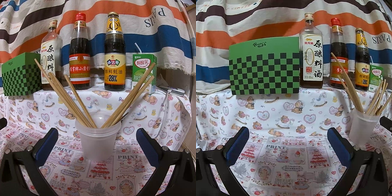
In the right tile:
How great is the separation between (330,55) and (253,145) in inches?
14.32

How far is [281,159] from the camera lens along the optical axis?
0.597 feet

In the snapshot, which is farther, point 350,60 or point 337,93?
point 350,60

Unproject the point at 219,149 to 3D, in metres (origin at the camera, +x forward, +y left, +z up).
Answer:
(0.053, 0.066, -0.046)

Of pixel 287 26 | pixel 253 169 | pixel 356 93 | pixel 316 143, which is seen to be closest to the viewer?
pixel 253 169

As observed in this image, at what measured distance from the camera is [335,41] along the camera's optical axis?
0.238 meters

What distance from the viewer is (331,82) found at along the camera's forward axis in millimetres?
288

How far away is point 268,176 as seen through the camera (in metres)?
0.132

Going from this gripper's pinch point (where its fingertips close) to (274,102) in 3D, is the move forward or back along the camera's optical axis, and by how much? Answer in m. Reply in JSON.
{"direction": "forward", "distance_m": 0.107}

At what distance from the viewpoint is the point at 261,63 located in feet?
0.606

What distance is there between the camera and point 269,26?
233 millimetres

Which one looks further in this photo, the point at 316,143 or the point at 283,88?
the point at 316,143

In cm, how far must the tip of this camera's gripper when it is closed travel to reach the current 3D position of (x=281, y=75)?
11.3

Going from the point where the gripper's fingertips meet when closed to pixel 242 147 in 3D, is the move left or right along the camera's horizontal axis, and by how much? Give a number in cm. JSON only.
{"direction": "left", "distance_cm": 4.6}

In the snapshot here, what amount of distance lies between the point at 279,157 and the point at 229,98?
214mm

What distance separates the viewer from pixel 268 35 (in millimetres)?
264

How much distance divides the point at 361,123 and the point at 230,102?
379 millimetres

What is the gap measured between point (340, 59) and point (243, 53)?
267mm

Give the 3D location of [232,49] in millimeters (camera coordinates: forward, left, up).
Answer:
(166, 147, 119)

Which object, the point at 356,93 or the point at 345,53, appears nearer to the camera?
the point at 356,93

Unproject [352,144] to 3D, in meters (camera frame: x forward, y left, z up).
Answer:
(0.218, -0.184, -0.139)

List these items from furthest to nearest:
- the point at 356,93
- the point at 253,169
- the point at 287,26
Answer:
the point at 287,26
the point at 356,93
the point at 253,169

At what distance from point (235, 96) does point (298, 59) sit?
192mm

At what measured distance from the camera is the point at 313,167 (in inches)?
6.30

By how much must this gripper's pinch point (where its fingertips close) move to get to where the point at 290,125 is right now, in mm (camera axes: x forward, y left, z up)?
(131, 1, -41)

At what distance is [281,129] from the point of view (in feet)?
0.868

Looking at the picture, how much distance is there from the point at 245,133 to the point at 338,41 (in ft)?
1.098
